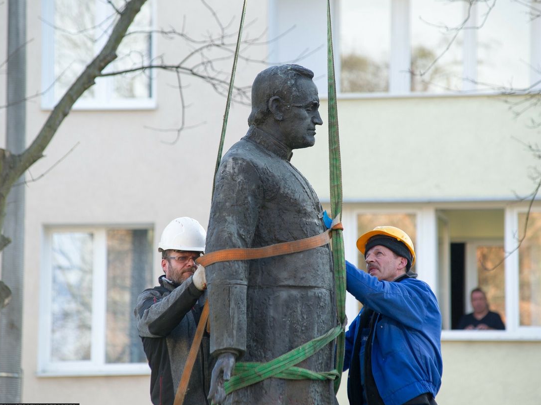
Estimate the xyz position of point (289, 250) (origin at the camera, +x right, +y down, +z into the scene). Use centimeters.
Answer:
(7, 20, 725)

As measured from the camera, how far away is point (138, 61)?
76.4 ft

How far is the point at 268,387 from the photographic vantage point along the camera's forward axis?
710 centimetres

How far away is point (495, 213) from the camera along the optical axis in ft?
91.8

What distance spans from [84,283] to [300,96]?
16.2 metres

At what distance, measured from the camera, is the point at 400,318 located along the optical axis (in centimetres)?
883

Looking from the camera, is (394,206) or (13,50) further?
(394,206)

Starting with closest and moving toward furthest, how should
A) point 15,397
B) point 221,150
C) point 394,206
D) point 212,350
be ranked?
point 212,350
point 221,150
point 15,397
point 394,206

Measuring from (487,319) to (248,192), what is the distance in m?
15.6

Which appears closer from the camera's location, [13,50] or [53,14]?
[13,50]

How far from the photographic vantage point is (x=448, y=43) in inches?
941

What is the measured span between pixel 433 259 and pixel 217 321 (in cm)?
1607

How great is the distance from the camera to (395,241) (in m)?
9.53

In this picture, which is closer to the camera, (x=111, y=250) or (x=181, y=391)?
(x=181, y=391)

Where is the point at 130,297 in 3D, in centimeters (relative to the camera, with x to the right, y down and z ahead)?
(-181, 123, 2327)

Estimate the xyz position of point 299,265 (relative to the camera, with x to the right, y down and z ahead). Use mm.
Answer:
(117, 256, 7277)

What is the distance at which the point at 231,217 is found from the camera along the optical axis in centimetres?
705

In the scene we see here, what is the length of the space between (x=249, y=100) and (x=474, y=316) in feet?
13.0

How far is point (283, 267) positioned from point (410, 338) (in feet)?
6.05

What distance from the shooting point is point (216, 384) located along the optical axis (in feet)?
21.8

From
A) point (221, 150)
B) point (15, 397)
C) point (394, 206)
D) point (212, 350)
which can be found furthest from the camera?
point (394, 206)

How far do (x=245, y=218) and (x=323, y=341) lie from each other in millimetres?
633

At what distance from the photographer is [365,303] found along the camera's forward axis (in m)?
8.64
